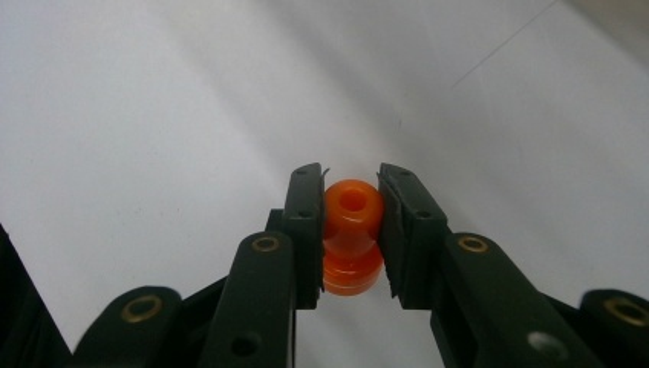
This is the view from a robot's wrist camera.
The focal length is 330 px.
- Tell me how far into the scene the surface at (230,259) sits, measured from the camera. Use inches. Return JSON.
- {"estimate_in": 6.0}
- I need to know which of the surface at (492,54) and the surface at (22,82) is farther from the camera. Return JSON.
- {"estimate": "surface at (22,82)"}
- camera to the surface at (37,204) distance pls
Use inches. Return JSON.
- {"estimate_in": 6.5}
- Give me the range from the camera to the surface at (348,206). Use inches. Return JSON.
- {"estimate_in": 3.9}
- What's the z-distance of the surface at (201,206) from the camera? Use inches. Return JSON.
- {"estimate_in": 6.2}
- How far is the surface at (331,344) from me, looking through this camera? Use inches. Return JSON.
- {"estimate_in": 5.5}
